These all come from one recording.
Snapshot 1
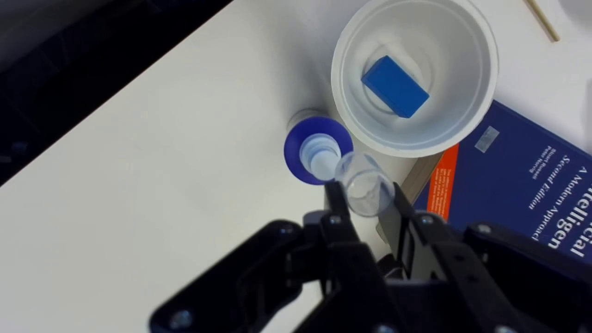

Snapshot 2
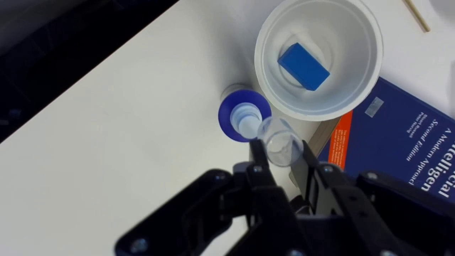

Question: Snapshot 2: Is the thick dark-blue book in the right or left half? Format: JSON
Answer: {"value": "right"}

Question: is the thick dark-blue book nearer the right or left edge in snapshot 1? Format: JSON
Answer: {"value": "right"}

